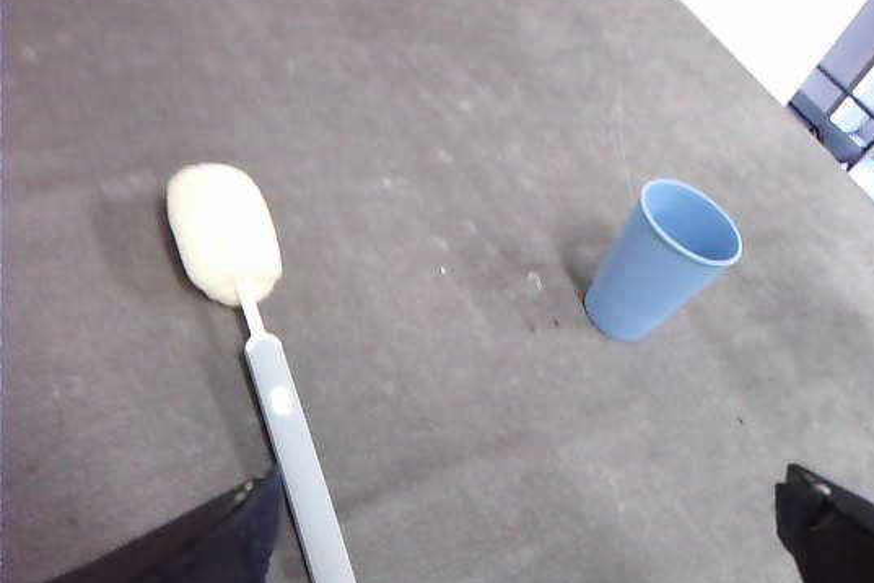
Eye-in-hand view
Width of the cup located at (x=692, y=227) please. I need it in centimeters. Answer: 6.7 centimeters
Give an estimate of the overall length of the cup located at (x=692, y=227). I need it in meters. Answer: 0.120 meters
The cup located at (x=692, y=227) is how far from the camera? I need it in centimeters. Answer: 53.6 centimeters
